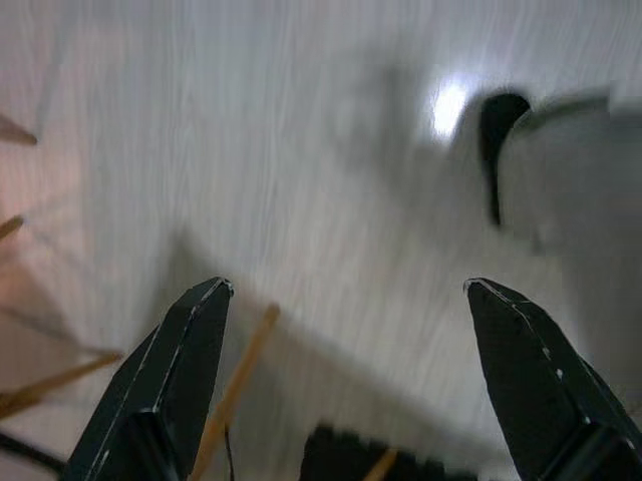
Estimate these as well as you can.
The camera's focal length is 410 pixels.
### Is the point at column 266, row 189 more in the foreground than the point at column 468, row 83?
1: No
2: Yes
1

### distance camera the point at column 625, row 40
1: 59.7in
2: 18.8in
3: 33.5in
2

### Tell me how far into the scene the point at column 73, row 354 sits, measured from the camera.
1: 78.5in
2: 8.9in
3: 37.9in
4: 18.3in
3

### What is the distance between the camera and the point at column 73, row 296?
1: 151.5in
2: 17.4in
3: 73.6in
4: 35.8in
4

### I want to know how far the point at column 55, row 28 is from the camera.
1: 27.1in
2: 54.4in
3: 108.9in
1

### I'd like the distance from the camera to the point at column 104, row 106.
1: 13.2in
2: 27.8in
2

